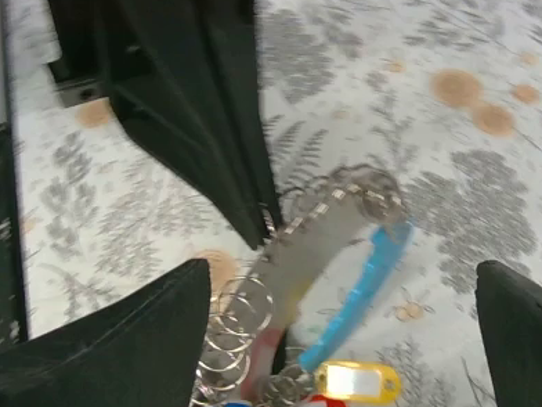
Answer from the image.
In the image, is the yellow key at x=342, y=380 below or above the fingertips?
The yellow key at x=342, y=380 appears below the fingertips in the image.

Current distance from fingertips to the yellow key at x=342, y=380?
Measured from the fingertips, the yellow key at x=342, y=380 is 6.8 inches away.

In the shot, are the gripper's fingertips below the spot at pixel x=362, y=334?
No.

